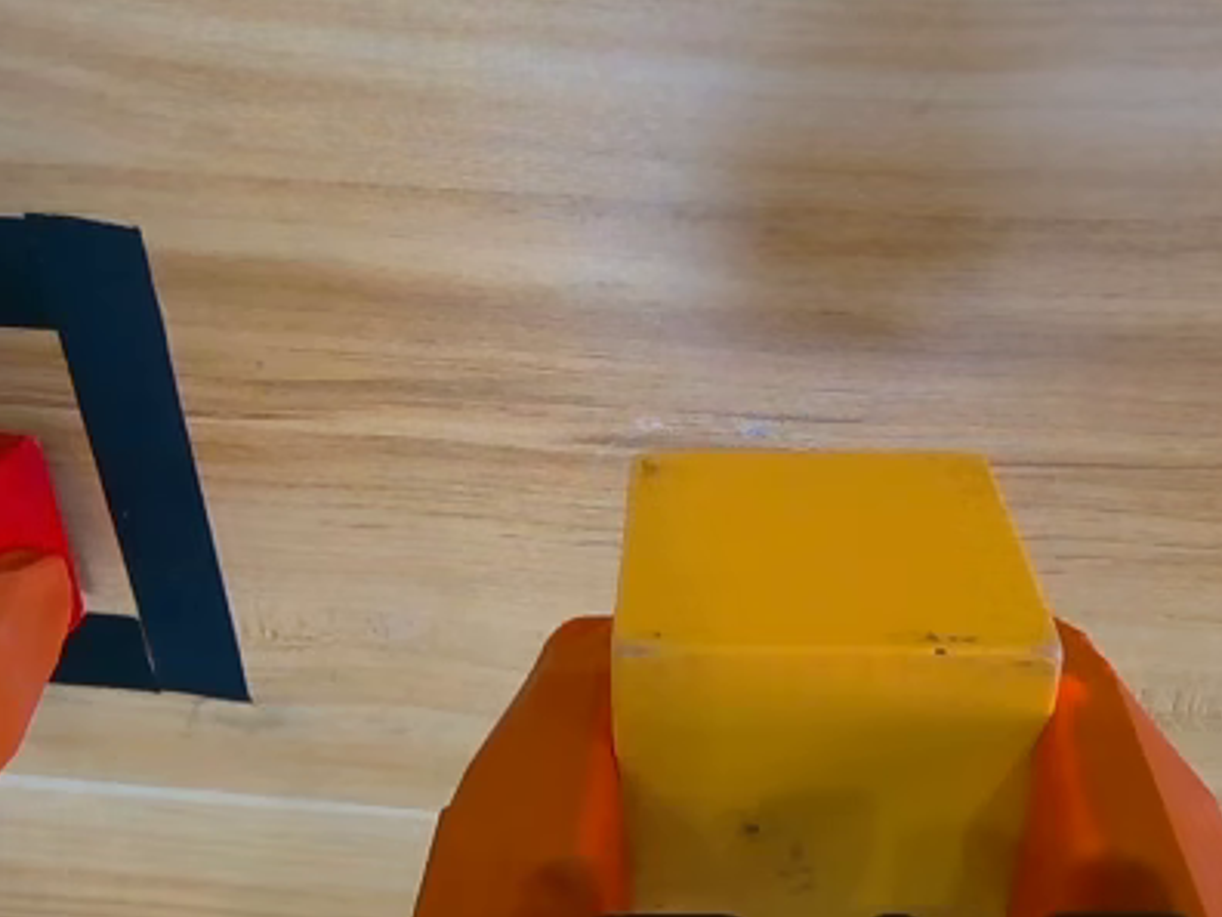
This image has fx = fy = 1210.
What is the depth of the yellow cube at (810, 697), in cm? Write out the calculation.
Physical size ≈ 4.1 cm
Endpoints: (615, 697), (1053, 697)
Size in pixels = 1053 − 615 = 438 px
Distance = focal length × physical size ÷ size in pixels = 1210 × 4.1 ÷ 438 = 11.3 cm
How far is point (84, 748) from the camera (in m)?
0.270
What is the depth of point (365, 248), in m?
0.200
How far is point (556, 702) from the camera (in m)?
0.123
